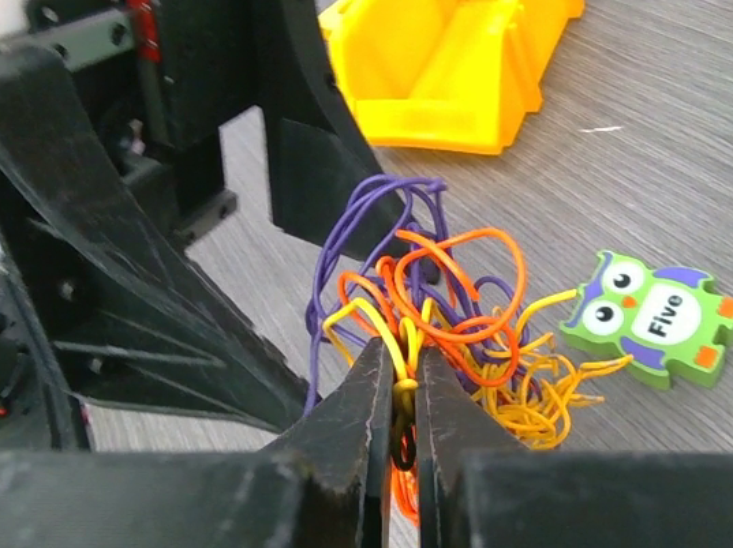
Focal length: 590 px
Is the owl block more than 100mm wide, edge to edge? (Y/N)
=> N
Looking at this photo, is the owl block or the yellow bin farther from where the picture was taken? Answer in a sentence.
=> Of the owl block and the yellow bin, the one with the larger depth is the yellow bin.
